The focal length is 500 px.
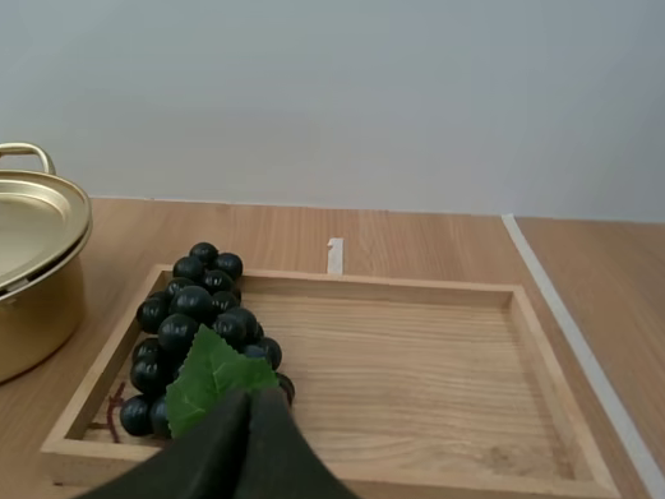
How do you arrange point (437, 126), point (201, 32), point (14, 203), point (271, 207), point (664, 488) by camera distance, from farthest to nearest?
point (271, 207)
point (437, 126)
point (201, 32)
point (14, 203)
point (664, 488)

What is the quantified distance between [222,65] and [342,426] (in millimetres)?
317

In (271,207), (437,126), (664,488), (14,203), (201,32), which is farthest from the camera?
(271,207)

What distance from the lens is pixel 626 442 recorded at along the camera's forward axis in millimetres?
267

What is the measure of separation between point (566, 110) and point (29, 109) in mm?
480

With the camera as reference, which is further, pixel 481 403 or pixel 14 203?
pixel 14 203

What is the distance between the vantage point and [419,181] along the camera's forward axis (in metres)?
0.476

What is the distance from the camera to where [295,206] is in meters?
0.492

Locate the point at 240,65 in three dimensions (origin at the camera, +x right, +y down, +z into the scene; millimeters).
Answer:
(-78, -156, 425)

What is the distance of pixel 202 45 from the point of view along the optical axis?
0.417 metres

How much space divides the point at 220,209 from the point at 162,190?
0.064 metres

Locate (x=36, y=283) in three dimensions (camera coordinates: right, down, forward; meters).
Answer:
(-0.158, 0.018, 0.255)

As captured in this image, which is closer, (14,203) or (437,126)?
(14,203)

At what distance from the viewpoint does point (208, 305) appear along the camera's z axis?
25.6 cm

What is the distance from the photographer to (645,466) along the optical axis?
0.254 meters

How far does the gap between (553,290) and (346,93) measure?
235mm

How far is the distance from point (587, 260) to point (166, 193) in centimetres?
39.2

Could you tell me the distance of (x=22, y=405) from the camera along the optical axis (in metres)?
0.268

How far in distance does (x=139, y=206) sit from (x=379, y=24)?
0.903ft

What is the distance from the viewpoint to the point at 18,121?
0.456 meters

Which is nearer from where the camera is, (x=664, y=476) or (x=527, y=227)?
(x=664, y=476)

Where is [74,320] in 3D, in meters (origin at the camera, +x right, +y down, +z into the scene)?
(-0.169, 0.047, 0.315)

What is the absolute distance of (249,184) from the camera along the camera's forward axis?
48.4 centimetres
